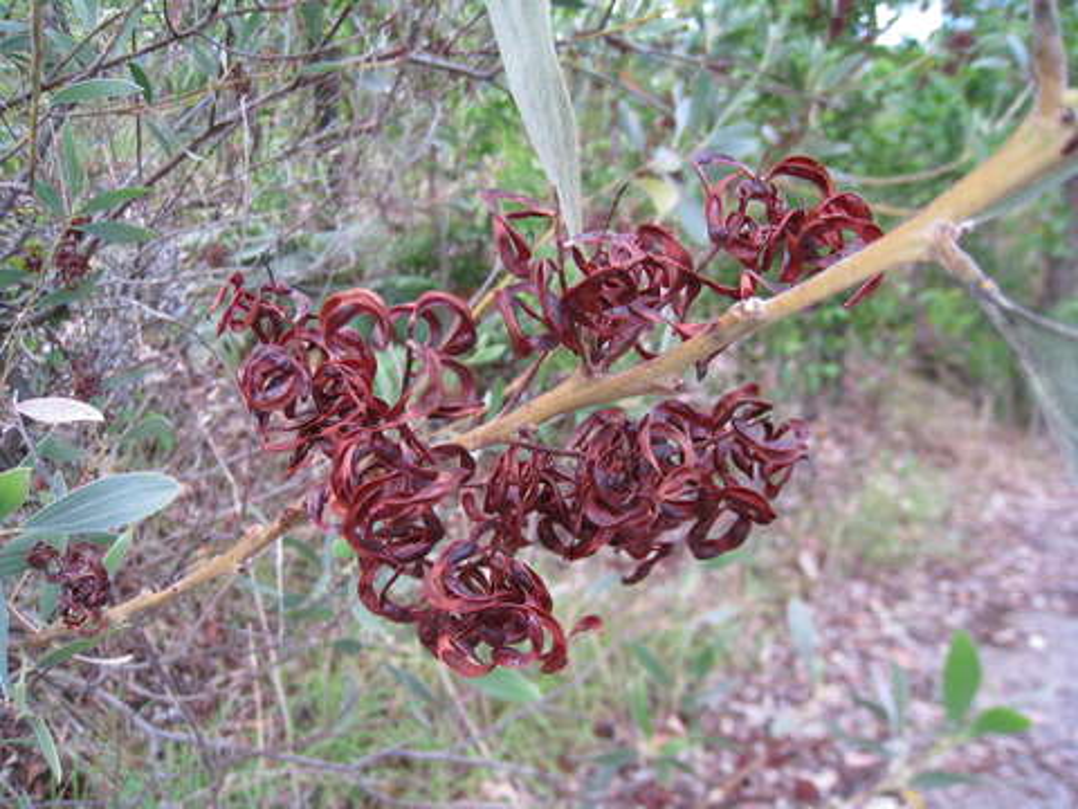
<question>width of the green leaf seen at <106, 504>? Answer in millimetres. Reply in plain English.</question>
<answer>The breadth of the green leaf seen at <106, 504> is about 17 millimetres.</answer>
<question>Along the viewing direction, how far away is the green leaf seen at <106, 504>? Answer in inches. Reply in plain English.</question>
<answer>Seen from the camera, the green leaf seen at <106, 504> lies at a depth of 17.5 inches.</answer>
